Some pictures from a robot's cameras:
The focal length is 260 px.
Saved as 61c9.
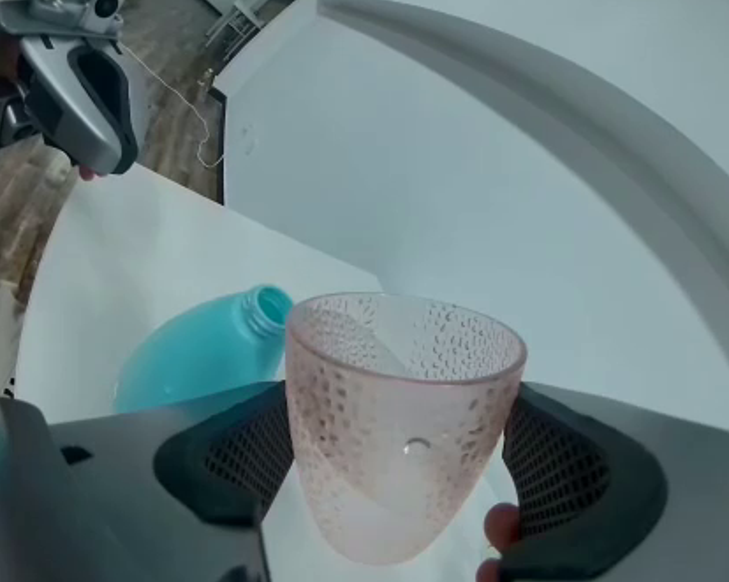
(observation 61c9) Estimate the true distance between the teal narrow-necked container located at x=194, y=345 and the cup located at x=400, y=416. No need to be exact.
11 cm
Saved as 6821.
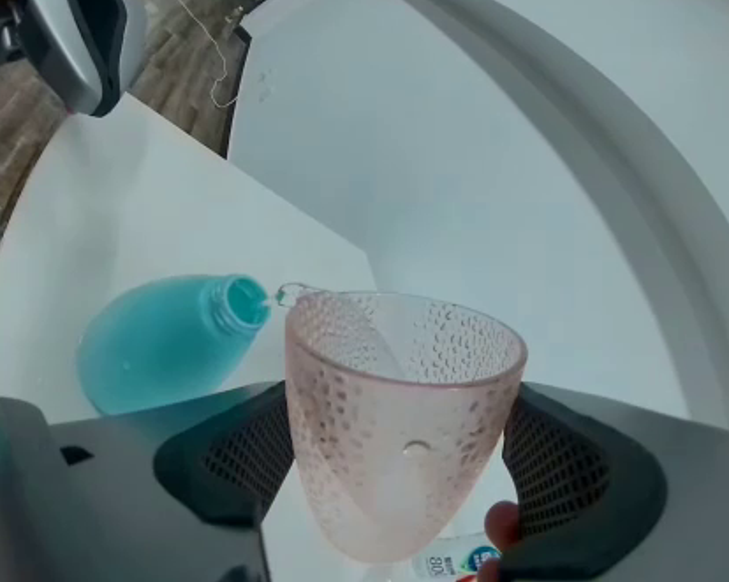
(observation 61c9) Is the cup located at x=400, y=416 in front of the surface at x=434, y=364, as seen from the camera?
Yep
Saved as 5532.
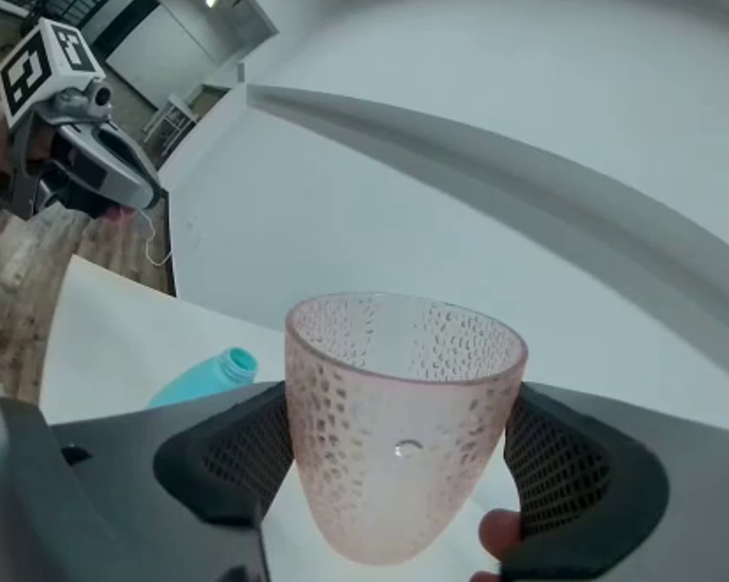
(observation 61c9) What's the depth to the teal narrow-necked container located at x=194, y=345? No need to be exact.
12 cm
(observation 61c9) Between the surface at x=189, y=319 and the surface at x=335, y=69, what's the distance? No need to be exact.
167 cm
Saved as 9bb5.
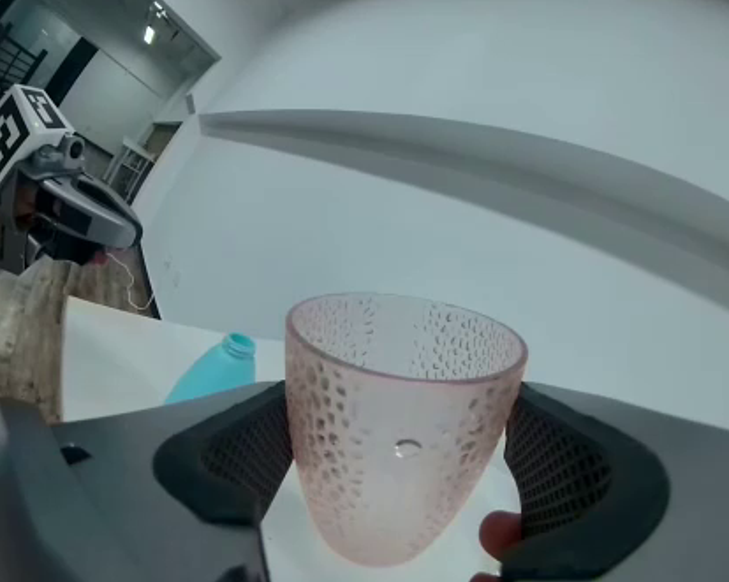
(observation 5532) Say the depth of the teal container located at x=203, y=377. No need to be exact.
17 cm
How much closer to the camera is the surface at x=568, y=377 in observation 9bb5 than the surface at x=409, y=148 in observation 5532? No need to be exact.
46 cm
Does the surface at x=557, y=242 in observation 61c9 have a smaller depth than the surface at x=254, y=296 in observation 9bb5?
Yep
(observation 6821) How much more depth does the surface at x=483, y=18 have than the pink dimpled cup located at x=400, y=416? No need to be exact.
60 cm
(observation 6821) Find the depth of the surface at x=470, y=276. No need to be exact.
59 cm
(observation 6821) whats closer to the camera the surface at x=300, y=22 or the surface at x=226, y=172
The surface at x=226, y=172
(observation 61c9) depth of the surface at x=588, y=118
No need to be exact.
46 cm
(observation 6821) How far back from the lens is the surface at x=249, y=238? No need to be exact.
33 cm
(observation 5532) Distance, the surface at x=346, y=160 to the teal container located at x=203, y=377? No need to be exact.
114 cm
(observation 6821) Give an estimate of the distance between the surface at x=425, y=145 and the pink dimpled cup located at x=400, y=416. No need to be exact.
84 cm
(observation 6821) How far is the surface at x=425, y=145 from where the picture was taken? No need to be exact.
72 cm
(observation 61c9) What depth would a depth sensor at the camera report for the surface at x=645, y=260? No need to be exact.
38 cm
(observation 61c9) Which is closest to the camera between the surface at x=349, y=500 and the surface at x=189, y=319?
The surface at x=349, y=500
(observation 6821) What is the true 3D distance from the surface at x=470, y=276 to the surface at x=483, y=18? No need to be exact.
107 cm
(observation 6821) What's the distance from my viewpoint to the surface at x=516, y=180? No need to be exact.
57 cm
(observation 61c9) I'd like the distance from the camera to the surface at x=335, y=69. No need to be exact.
121 cm
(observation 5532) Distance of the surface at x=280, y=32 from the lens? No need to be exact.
211 cm
